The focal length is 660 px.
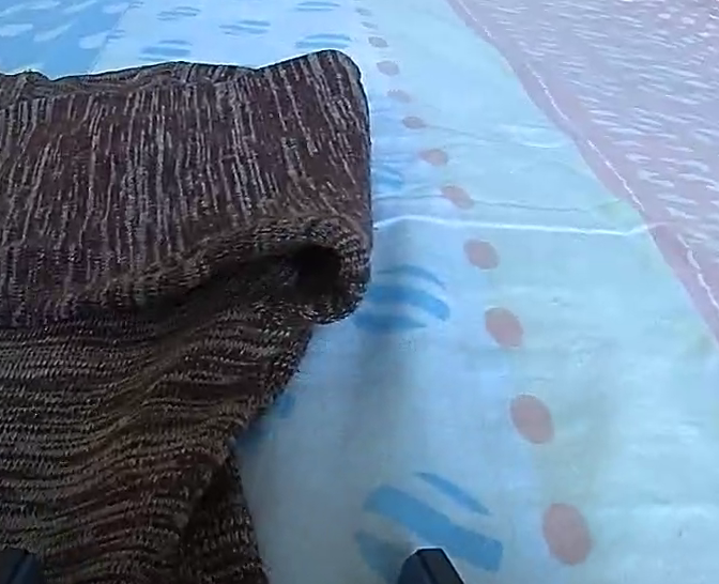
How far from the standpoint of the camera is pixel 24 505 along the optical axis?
124 mm

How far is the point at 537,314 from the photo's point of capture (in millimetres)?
181

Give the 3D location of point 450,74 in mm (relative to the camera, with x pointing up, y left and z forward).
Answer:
(109, -49, 316)

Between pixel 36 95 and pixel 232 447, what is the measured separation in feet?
0.75

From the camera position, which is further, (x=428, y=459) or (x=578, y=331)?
(x=578, y=331)

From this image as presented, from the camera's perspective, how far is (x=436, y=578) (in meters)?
0.10

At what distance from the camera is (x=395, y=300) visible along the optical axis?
184 mm

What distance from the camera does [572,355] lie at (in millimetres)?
170

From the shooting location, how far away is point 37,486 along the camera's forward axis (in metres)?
0.13

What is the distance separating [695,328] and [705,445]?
43 mm

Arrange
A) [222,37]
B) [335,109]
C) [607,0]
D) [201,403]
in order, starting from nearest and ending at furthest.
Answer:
[201,403] < [335,109] < [222,37] < [607,0]

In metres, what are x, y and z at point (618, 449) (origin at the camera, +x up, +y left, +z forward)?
(-0.035, -0.064, 0.147)

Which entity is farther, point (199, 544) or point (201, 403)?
point (201, 403)

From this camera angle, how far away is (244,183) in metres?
0.21

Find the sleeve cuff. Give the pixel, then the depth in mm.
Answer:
(318,261), 170 mm

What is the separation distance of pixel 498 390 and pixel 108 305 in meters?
0.10

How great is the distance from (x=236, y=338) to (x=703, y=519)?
0.394 feet

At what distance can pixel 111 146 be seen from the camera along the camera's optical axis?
23.6 cm
